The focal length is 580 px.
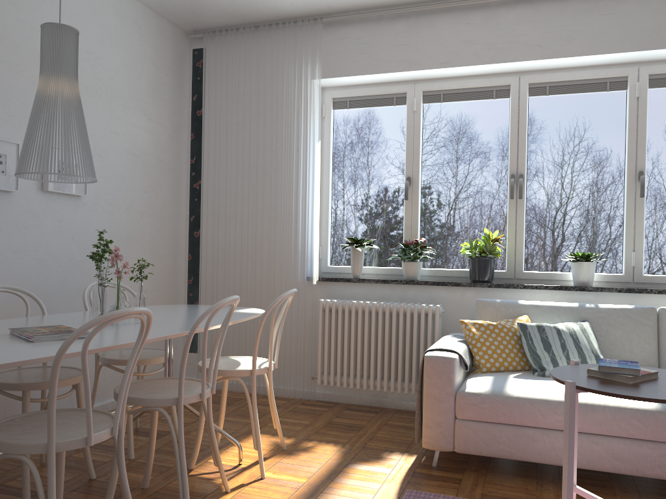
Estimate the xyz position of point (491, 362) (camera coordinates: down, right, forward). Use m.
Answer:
(0.58, 0.89, 3.24)

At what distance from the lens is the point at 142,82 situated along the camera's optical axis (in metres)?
4.23

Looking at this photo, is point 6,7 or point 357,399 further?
point 357,399

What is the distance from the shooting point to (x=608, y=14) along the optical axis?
147 inches

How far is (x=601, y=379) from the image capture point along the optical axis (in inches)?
81.3

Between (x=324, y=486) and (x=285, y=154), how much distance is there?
8.28 ft

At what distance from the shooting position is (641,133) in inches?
152

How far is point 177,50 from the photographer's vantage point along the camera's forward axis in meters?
4.62

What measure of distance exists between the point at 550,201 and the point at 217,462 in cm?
287

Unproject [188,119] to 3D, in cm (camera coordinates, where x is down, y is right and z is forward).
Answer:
(-117, -119, 478)

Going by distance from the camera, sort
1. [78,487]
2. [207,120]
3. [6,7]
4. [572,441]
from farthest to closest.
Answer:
1. [207,120]
2. [6,7]
3. [78,487]
4. [572,441]

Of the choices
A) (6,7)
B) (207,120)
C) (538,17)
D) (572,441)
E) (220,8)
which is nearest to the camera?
(572,441)

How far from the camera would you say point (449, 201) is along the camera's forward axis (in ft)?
14.2

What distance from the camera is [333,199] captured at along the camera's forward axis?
15.2 ft

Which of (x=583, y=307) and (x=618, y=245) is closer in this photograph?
(x=583, y=307)

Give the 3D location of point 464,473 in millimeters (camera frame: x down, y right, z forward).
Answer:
(1094, 671, 2939)

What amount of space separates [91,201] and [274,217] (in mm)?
1310

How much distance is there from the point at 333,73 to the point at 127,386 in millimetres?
3084

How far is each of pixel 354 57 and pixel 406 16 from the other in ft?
1.55

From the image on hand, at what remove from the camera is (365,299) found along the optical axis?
427 centimetres

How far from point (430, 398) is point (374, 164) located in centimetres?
214

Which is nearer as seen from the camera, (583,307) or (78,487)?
(78,487)

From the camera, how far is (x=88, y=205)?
375 cm
